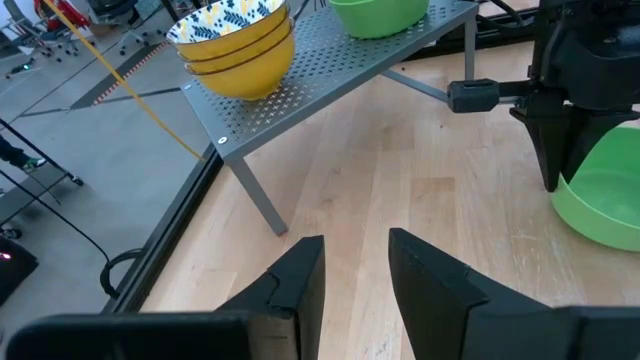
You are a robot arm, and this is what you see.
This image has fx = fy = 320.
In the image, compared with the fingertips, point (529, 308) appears lower.
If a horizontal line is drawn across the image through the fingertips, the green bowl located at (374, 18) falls above it.
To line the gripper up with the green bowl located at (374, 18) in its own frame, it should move 42 millimeters right and 102 millimeters up.
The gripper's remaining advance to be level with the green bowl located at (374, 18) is 274 millimeters.
